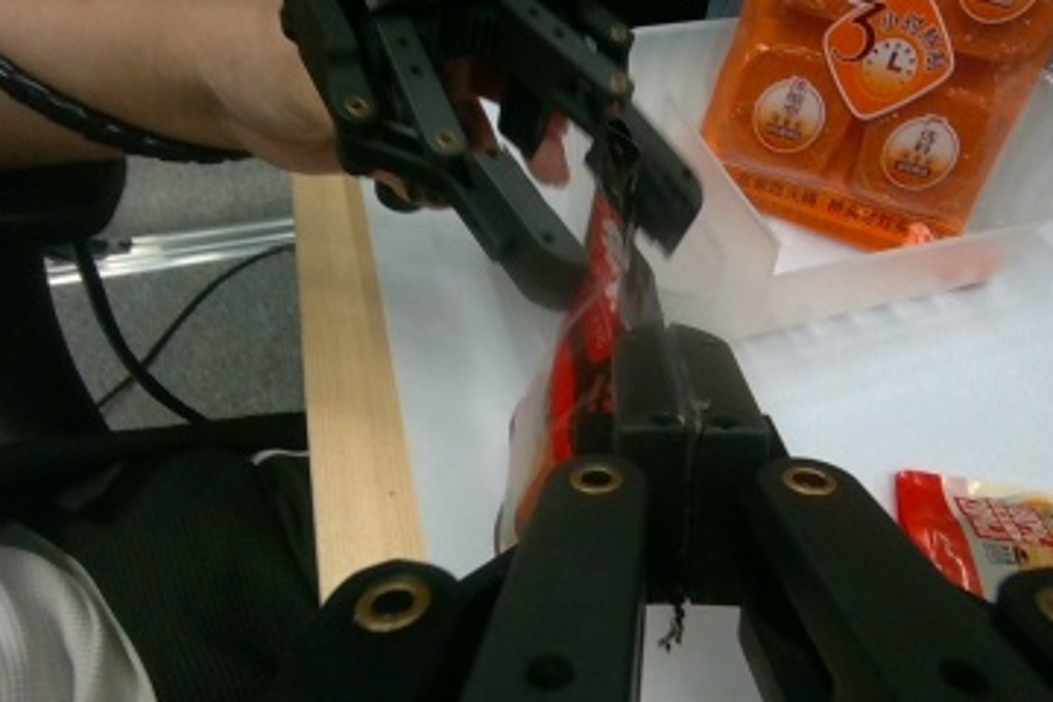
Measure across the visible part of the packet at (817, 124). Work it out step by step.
True size ≈ 15.4 cm
Endpoints: (703, 124), (1013, 124)
Size in the image = 1013 - 703 = 310 px
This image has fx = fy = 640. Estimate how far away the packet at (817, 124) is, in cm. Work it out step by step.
Distance from the camera = focal length * true size / size in the image = 640 * 15.4 / 310 = 31.8 cm
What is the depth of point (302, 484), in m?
0.305
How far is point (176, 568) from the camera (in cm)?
26.4
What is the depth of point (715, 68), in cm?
34.5
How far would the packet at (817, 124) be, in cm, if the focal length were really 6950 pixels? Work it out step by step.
Distance from the camera = focal length * true size / size in the image = 6950 * 15.4 / 310 = 345.3 cm
